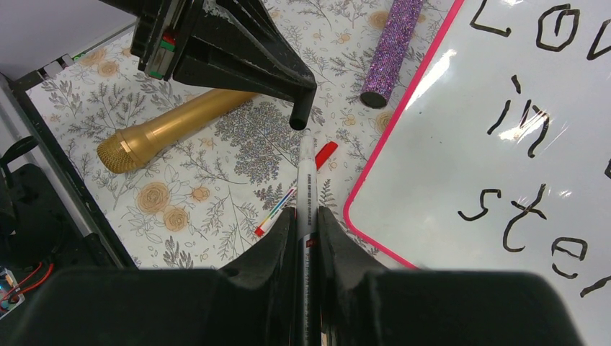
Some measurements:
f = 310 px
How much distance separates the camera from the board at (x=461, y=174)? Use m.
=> 0.262
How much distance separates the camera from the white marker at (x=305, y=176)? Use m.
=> 0.152
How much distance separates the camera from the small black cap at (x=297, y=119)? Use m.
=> 0.192
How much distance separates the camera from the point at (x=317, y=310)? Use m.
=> 0.099
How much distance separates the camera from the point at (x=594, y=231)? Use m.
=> 0.234
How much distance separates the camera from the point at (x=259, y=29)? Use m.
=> 0.185
